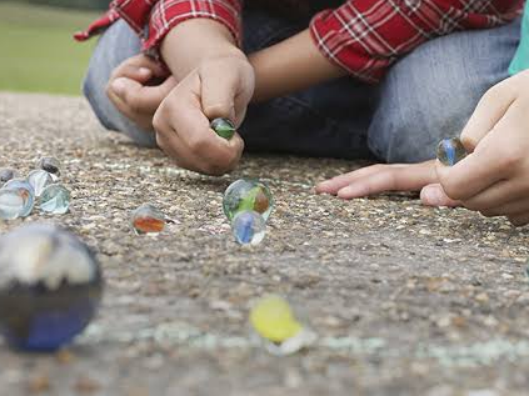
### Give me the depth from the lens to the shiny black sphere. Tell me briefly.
It's about 35.4 cm away.

